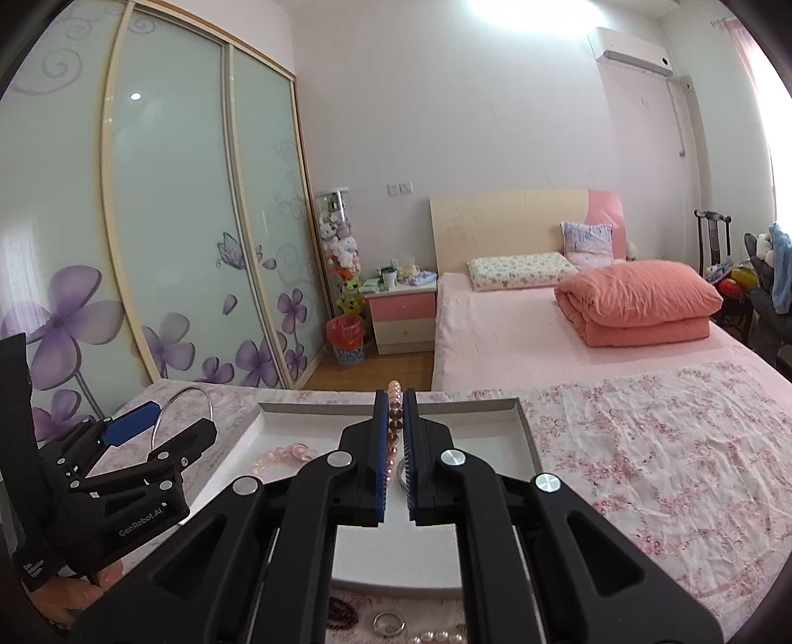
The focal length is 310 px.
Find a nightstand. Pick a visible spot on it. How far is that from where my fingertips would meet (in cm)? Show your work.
Where the fingertips would meet: at (397, 406), depth ≈ 12.9 cm
Nightstand: at (402, 311), depth ≈ 199.1 cm
Ahead = object depth - fingertip depth = 199.1 - 12.9 = 186.2 cm
Right of the fingertips ≈ 4.7 cm
Down from the fingertips ≈ -10.0 cm
Distance = √(ahead² + right² + down²) = √(186.2² + 4.7² + (-10.0)²) = 186.5 cm
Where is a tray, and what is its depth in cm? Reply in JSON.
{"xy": [400, 558], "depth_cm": 18.7}
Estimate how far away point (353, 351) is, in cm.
204.7
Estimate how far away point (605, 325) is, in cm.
90.3
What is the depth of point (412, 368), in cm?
190.3
